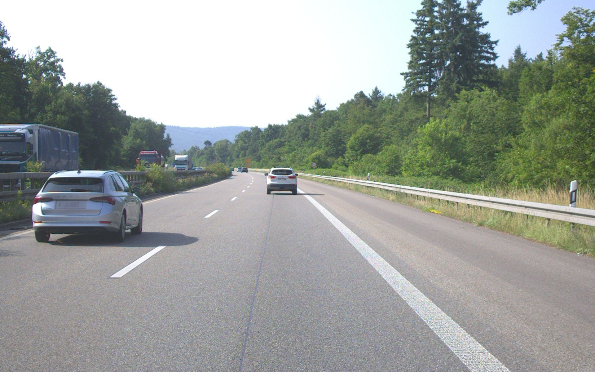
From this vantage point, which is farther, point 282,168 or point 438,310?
point 282,168

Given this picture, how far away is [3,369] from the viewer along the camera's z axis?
8.00m

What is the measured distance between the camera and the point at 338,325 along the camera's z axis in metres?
10.4

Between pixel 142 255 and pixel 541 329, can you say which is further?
pixel 142 255

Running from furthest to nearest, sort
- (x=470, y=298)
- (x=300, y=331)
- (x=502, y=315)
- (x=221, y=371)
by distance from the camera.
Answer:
(x=470, y=298) → (x=502, y=315) → (x=300, y=331) → (x=221, y=371)

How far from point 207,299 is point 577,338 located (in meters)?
4.61

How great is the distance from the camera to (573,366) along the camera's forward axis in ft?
27.8

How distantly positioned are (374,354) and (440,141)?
64.2m

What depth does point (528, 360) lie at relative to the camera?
8.72 metres

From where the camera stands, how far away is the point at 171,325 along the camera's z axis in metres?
10.3

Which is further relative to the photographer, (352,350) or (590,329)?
(590,329)

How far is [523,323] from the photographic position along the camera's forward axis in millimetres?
10751

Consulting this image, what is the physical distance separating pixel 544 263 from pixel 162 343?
395 inches

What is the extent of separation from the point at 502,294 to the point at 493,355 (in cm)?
448

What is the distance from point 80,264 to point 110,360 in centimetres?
850

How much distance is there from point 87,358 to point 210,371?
114 cm

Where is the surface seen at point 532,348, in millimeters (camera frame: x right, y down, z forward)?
(2079, 1447, 9305)

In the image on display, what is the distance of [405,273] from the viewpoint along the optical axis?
52.2ft

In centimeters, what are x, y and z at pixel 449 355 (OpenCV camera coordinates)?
(128, 143, 882)

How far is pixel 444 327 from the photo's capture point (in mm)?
10481

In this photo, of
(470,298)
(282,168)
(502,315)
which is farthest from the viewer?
(282,168)

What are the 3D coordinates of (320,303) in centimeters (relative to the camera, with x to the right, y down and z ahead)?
(29, 139, 1223)

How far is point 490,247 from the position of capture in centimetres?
2128
